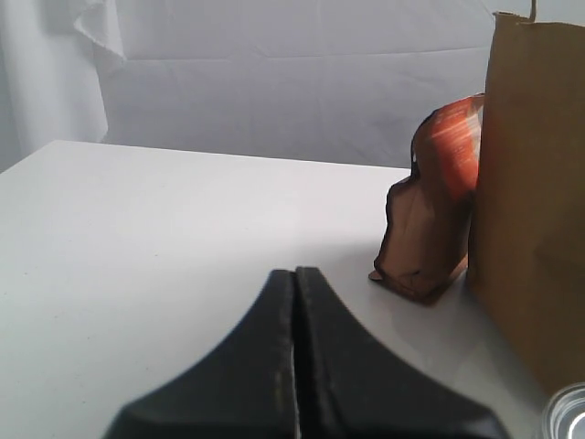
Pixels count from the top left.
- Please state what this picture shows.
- The picture shows a white tabletop with a brown and orange-red bag and a cardboard-coloured object at the right, a partly visible round metallic item in the lower right corner, and a dark gripper at the bottom.
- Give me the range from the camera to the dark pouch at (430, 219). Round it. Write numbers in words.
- Thirty-seven centimetres.
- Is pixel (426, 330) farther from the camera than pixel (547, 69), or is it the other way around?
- Pixel (426, 330).
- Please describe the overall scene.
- A dark gripper extends from the bottom edge over a pale, largely empty work surface, with a light grey covering behind it. The objects are grouped on the right side, where a crinkled, glossy package stands beside a tall, plain brown item that is cut off by the edge of the frame. Part of a round, silvery object is also visible in the lower right corner.
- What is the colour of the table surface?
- The table surface is white.
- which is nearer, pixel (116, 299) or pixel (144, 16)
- Pixel (116, 299).
